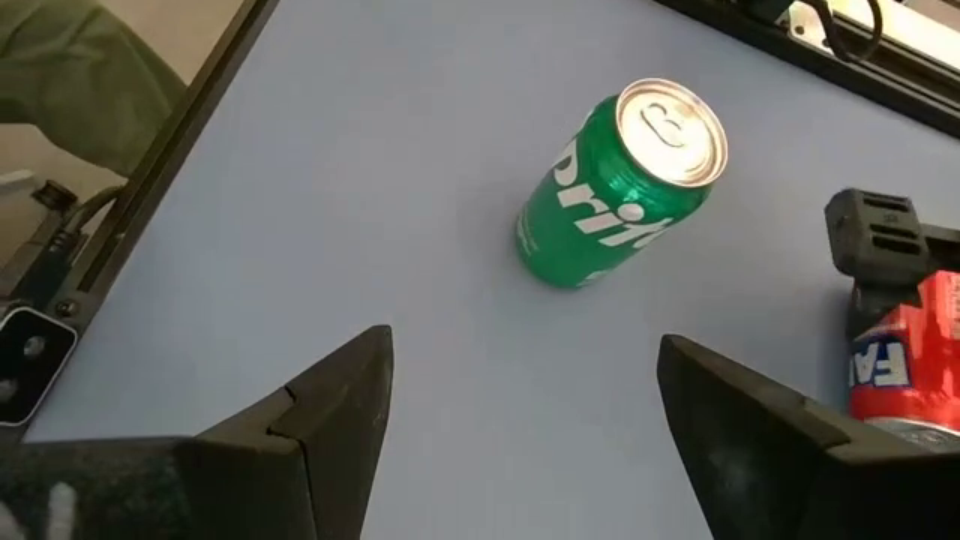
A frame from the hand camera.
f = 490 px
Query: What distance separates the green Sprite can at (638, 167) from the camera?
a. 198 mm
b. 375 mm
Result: a.
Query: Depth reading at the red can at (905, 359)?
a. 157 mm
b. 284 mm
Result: b.
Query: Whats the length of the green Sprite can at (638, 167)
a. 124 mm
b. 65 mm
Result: a.
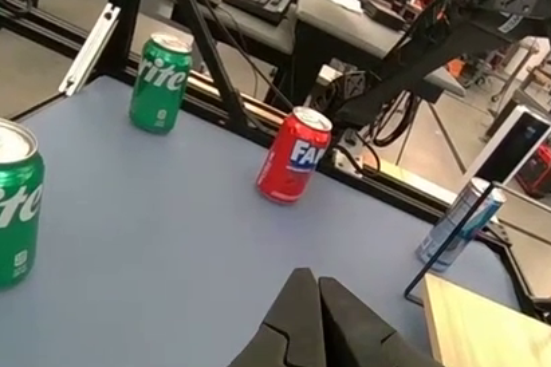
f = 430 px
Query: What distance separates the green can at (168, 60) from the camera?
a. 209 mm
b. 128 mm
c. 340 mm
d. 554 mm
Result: d.
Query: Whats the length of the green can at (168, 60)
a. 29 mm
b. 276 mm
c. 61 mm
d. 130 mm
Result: d.
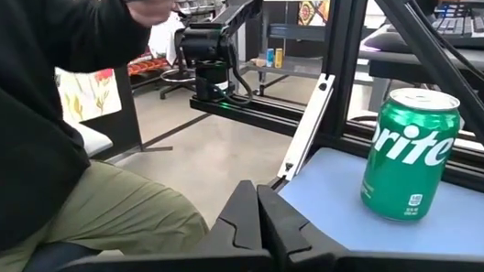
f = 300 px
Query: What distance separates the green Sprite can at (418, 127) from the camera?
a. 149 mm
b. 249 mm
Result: b.
